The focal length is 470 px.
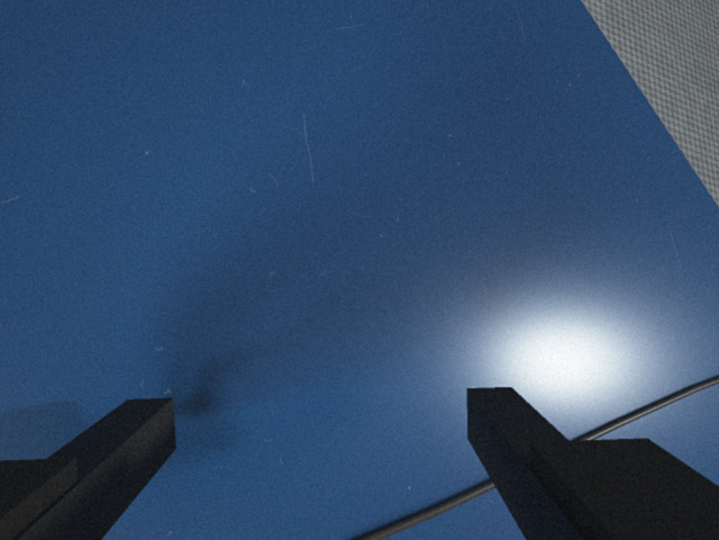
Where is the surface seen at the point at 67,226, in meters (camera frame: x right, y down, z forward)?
(-0.095, -0.014, 0.153)

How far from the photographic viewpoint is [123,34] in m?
0.173

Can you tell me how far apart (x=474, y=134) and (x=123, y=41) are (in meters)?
0.156

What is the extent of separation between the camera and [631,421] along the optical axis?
0.229 m

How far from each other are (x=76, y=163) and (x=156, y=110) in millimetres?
34

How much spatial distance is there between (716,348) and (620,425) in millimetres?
97

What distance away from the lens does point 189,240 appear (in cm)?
16.7

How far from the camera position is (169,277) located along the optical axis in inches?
6.39

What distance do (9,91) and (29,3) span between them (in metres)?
0.034

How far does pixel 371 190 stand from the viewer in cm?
20.1

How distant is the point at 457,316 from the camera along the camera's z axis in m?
0.206

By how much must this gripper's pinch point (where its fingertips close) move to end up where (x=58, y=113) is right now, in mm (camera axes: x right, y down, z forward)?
(-91, -97, 20)

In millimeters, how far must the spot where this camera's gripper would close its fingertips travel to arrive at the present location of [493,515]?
102

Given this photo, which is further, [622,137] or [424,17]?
[622,137]

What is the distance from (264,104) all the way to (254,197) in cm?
4.0

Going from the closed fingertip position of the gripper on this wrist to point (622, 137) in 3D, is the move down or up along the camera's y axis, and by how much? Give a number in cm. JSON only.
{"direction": "up", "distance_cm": 12.2}

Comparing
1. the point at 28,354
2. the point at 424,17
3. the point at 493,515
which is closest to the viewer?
the point at 28,354

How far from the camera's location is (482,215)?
8.77 inches

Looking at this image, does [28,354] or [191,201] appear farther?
[191,201]

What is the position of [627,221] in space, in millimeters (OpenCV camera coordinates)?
(150, -27, 263)

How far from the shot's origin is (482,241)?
22.0 centimetres

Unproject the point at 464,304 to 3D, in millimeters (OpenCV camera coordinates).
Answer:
(47, 15, 208)

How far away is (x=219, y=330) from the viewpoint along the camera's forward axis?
16.5 centimetres

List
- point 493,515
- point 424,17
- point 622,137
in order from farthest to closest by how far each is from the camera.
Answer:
1. point 622,137
2. point 424,17
3. point 493,515

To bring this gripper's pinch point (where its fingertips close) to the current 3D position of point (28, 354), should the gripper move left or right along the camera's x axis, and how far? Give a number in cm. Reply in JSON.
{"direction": "left", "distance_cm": 8.9}

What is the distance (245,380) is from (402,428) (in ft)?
0.212
